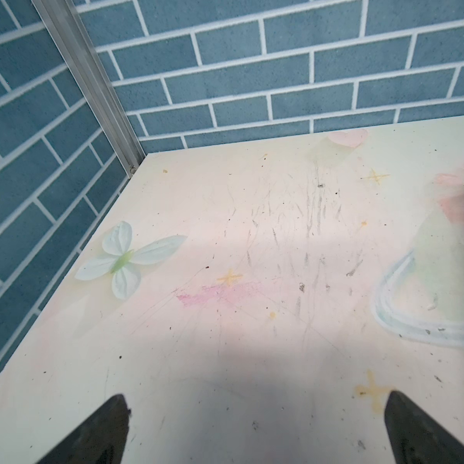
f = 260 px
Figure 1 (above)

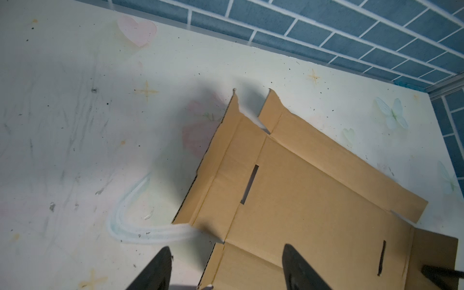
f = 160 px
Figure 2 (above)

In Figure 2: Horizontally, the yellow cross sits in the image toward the left.
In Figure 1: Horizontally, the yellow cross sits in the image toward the right.
